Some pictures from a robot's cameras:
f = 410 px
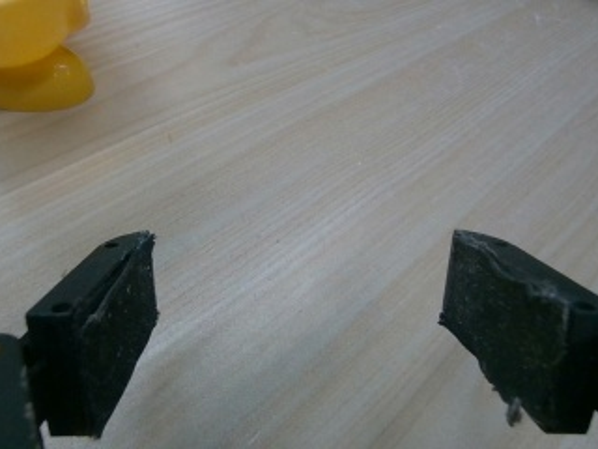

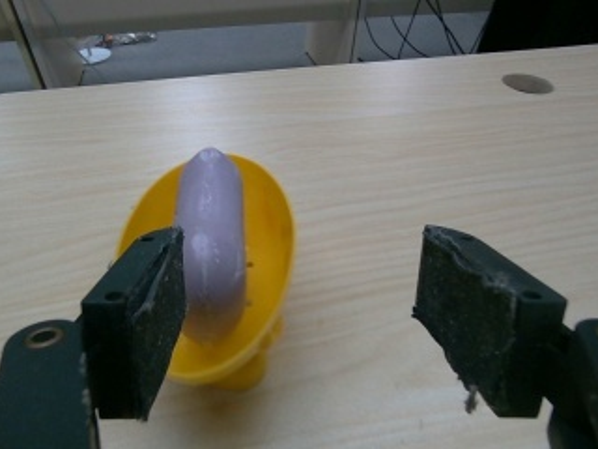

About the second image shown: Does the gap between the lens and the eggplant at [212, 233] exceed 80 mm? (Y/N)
Y.
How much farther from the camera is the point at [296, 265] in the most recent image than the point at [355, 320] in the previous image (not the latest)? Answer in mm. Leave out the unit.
105
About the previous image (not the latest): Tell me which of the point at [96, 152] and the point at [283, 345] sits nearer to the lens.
point at [283, 345]
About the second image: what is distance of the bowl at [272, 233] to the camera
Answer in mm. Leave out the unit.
207
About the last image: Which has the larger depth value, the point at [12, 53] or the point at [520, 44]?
point at [12, 53]
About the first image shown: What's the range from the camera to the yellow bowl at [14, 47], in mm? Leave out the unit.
133
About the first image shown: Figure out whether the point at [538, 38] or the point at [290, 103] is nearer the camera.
point at [290, 103]
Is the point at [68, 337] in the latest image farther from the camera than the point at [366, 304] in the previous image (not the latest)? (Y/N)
N.
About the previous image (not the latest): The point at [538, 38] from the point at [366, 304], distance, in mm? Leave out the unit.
268
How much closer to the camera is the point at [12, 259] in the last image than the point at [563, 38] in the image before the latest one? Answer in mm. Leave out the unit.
80
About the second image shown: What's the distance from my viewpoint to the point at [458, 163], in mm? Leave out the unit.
343
